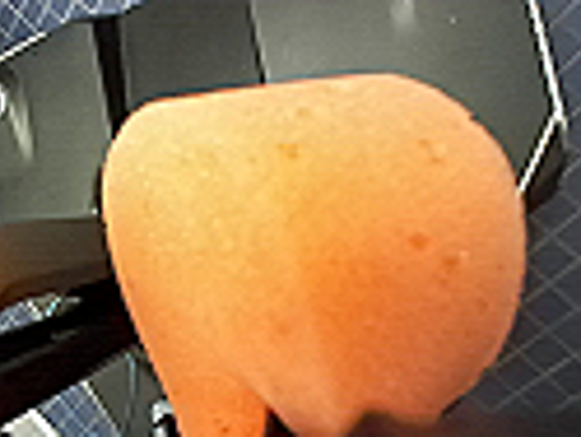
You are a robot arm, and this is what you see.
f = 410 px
### Tell me how far into the scene the point at (53, 58) sits, measured from the camera.
Options: 468 mm | 934 mm | 234 mm | 117 mm
468 mm

### If I drew a straight line from the point at (369, 39) to the point at (569, 323), how long would it be?
Options: 349 mm | 525 mm
525 mm

### Determine whether the point at (20, 58) or the point at (369, 39) is closer to the camera.
Options: the point at (369, 39) | the point at (20, 58)
the point at (369, 39)

### Depth estimate for the point at (462, 76), please.
Options: 177 mm | 364 mm
364 mm

### Please estimate how far the point at (332, 48) lies from the point at (20, 58).
Options: 263 mm | 594 mm | 175 mm | 395 mm
395 mm

### Say the depth of the point at (569, 323).
Options: 295 mm | 636 mm | 433 mm | 933 mm
636 mm

### i need the depth for the point at (332, 48)
Options: 575 mm | 387 mm
387 mm

### What's the 3D distance the point at (53, 58) to the point at (462, 76)?
Options: 453 mm | 268 mm | 768 mm
453 mm

